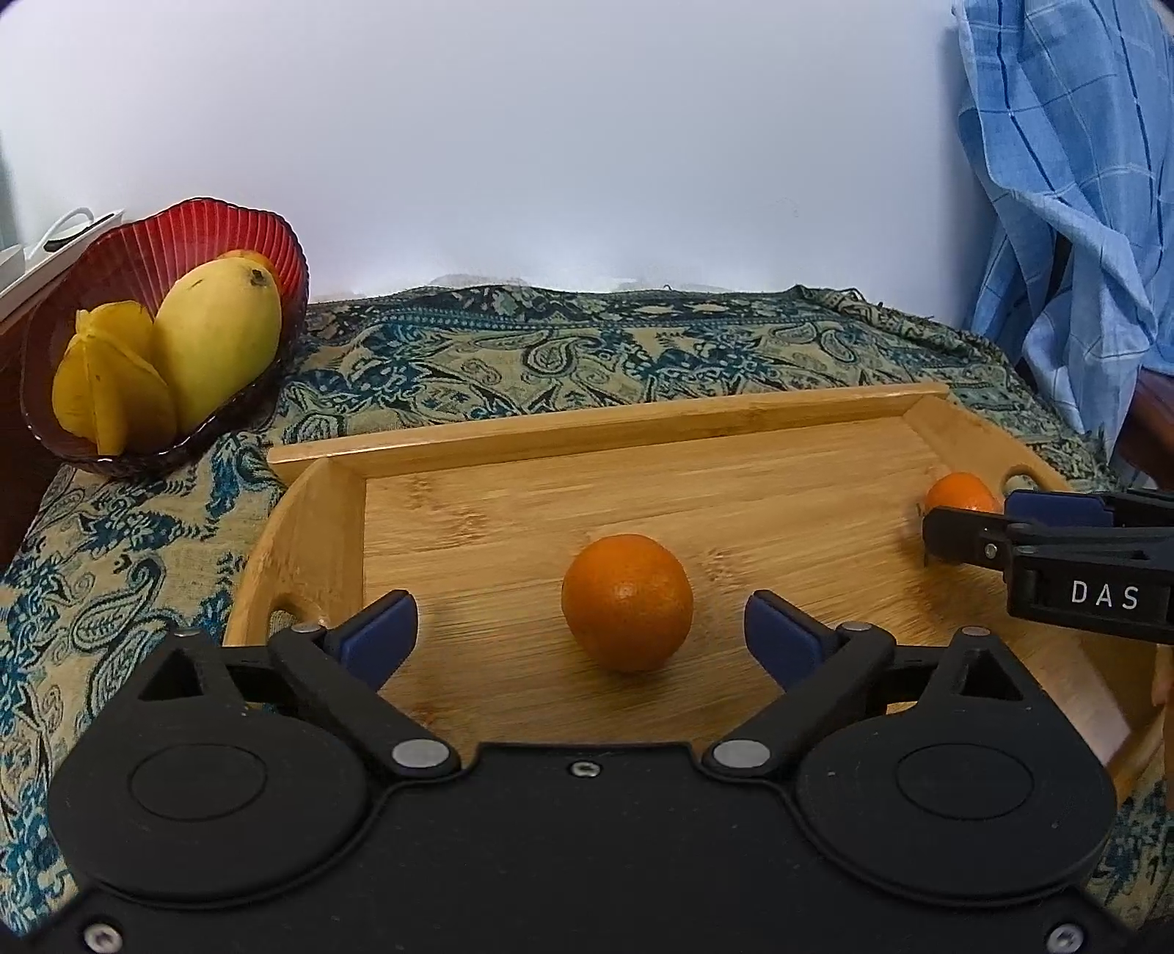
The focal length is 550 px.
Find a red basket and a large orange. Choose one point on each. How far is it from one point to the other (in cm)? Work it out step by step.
Red basket: pixel (136, 260), depth ≈ 29.2 cm
Large orange: pixel (625, 591), depth ≈ 15.4 cm
Difference in the image plane ≈ 40.2 cm
Depth difference = 29.2 - 15.4 = 13.8 cm
Straight-line distance = sqrt(difference in the image plane^2 + depth difference^2) = sqrt(40.2^2 + 13.8^2) = 42.5 cm
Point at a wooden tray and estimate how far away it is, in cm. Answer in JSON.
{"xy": [792, 494], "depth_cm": 23.9}
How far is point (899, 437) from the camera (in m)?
0.28
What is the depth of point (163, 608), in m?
0.17
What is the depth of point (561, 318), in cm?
40.0
